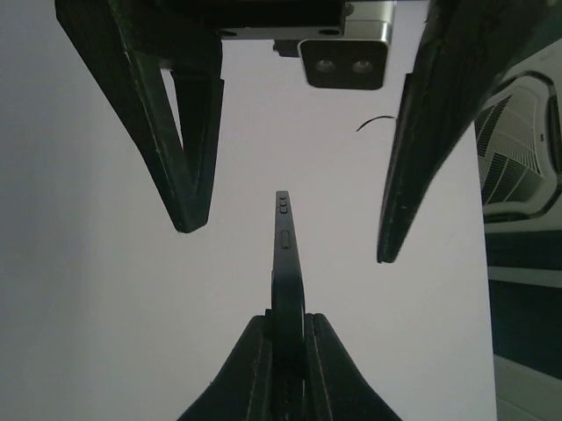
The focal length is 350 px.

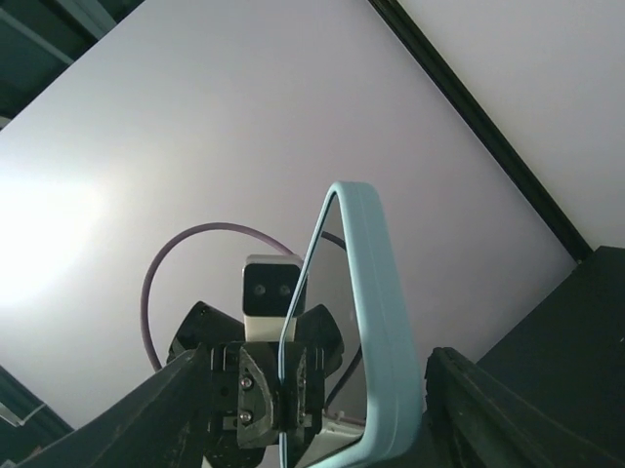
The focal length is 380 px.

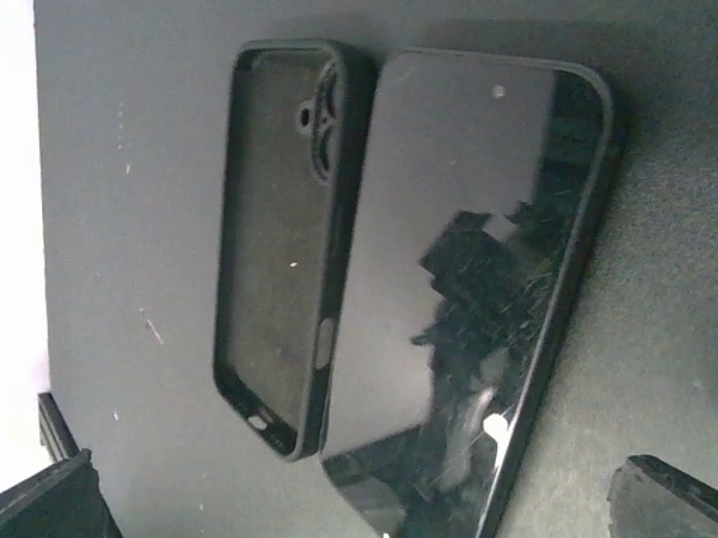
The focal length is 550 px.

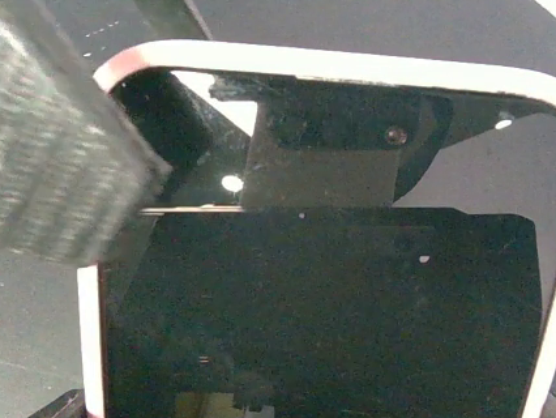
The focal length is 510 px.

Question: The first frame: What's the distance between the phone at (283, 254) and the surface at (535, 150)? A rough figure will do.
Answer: 2.55 m

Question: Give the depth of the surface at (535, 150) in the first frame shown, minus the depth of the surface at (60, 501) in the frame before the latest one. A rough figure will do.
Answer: 1.99 m

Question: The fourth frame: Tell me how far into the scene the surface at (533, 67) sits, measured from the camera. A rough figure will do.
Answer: 0.47 m

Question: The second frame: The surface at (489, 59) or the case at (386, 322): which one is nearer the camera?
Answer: the case at (386, 322)

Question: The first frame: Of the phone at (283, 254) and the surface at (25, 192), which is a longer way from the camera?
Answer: the surface at (25, 192)

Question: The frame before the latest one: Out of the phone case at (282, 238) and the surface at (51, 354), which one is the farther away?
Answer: the surface at (51, 354)

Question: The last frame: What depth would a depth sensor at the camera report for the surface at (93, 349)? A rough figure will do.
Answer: 0.08 m

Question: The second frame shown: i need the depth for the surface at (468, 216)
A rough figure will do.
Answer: 0.80 m

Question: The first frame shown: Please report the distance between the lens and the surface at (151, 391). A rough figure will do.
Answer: 0.56 m

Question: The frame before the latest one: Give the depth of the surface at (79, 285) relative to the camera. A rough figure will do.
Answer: 0.48 m

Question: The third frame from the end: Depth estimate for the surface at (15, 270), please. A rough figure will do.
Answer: 0.71 m

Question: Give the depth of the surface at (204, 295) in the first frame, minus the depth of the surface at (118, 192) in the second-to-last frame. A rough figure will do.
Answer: 0.21 m

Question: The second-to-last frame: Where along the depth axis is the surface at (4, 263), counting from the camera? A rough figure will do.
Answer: 0.62 m

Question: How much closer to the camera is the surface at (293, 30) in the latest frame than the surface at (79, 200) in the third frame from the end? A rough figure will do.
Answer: 0.25 m

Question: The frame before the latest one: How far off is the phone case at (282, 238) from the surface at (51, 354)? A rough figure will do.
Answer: 0.53 m

